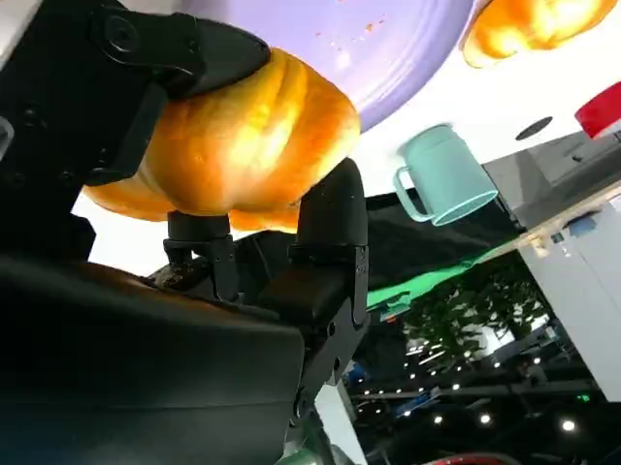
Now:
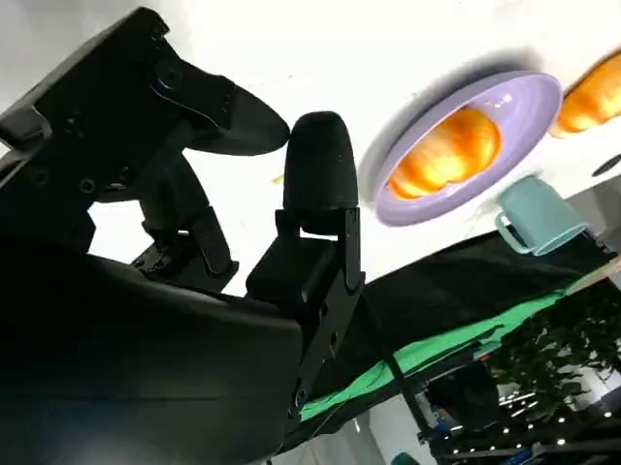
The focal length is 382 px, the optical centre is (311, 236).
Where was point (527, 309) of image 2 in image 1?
[433, 278]
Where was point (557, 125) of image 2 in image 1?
[474, 44]
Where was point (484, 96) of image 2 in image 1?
out of view
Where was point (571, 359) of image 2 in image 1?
[475, 319]
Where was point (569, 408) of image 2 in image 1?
[467, 360]
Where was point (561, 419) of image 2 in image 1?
[459, 368]
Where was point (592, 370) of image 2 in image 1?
[490, 329]
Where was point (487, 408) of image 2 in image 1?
[396, 358]
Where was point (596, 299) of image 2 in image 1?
[504, 267]
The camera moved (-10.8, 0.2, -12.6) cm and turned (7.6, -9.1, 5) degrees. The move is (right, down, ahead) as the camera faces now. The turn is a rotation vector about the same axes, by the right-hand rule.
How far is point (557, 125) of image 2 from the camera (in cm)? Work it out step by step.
Same point in image 1: (474, 44)
Lens distortion: small
With the camera's turn undone = (474, 44) rotated by (-7.6, 9.1, -5) degrees = (523, 76)
Parallax in y = 76 - 125 = -49 px
Pixels from centre = 76 - 236 = -160 px
Depth = (focal length * move down - pixels from centre * move ahead) / parallax = (382 * 0.2 - (-160) * (-12.6)) / (-49) = (76.4 - 2016) / (-49) = -1939.6 / (-49) = 39.6 cm
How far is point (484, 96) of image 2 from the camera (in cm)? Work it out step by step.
Same point in image 1: out of view, so can't triangulate
Estimated depth: about 31.4 cm
